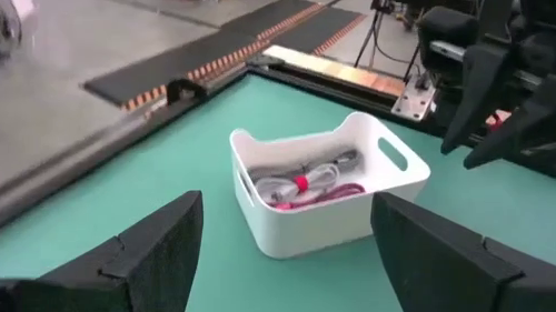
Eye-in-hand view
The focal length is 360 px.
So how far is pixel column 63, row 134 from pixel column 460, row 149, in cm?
~195.1 centimeters
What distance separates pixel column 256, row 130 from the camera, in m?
~0.573 meters
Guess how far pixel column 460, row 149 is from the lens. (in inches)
~22.6 inches
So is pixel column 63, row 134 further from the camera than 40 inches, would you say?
Yes
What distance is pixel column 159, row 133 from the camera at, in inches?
~21.6 inches
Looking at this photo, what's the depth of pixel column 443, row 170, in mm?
~528 millimeters
